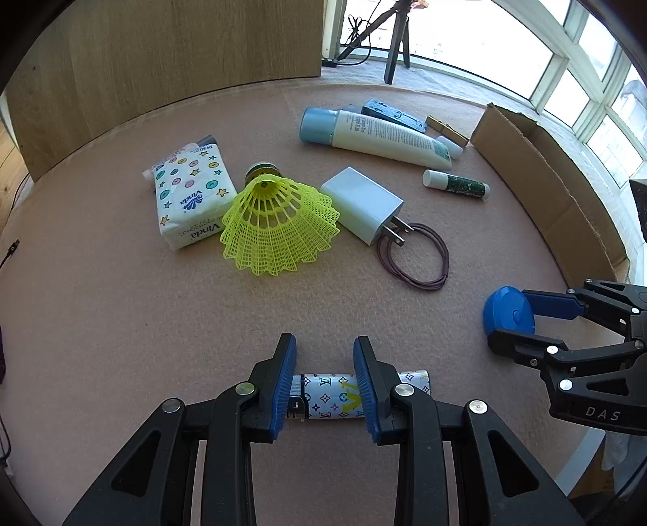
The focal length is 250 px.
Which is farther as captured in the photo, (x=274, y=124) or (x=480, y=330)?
(x=274, y=124)

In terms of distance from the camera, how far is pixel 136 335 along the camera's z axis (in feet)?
0.39

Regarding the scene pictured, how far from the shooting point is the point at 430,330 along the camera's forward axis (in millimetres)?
140

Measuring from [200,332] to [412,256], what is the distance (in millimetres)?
142

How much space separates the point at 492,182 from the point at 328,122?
0.19m

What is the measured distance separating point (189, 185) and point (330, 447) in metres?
0.18

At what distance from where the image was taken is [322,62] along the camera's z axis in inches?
12.58

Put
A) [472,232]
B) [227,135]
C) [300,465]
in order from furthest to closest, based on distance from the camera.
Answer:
1. [227,135]
2. [472,232]
3. [300,465]

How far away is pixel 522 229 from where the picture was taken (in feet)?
0.63

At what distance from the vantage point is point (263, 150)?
7.71 inches

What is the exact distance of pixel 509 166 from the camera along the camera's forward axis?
0.671 ft

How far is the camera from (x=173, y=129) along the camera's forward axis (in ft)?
0.69

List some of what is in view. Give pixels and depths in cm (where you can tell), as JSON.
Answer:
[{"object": "lotion tube", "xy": [384, 136], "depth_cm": 18.4}, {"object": "white charger", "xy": [362, 204], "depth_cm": 14.7}, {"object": "tissue pack", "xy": [190, 194], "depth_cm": 13.3}, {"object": "yellow shuttlecock", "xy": [279, 227]}, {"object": "pink felt table", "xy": [121, 324], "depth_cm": 12.0}, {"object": "lighter", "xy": [328, 395], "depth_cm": 11.0}]

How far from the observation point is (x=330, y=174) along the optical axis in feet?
0.62

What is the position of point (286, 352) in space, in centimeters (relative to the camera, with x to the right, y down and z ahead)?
(-1.7, 3.2, 10.2)

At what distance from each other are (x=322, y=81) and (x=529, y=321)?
1.278 feet

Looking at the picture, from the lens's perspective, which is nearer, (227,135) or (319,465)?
(319,465)

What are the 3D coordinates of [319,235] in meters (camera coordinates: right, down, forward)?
(-0.003, -0.023, 0.140)
